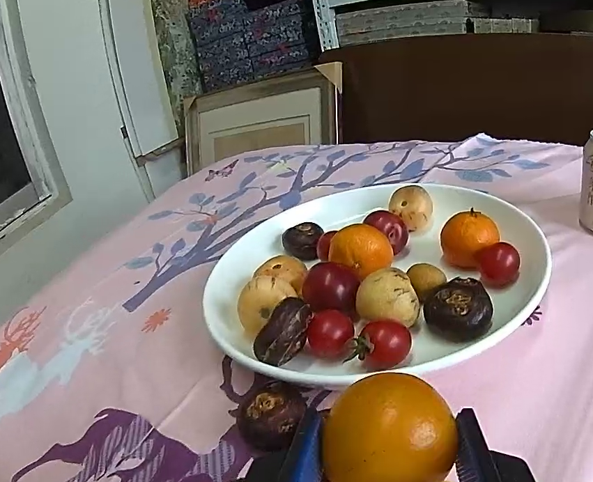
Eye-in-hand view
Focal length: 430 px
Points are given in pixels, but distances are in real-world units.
I'm wondering how far the point at [100, 107] is from the point at [564, 185]. Roughly is fine.
143 centimeters
How far does the camera sit from the point at [189, 479]? Roughly is fine.
21 centimeters
Please give distance of the point at [284, 20] from the point at [295, 358]. Roughly is fine.
136 centimeters
Between the point at [445, 217] and the point at [424, 267], how far is it? Roughly is fine.
11 centimeters
Please report the distance between the lens and the point at [100, 107]. Roughly is fine.
136 centimeters
Does the point at [445, 217] appear closer to the camera than the point at [295, 358] in this picture? (Y/N)
N
Work out whether the point at [424, 267] or the point at [564, 185] is the more distant one.
the point at [564, 185]
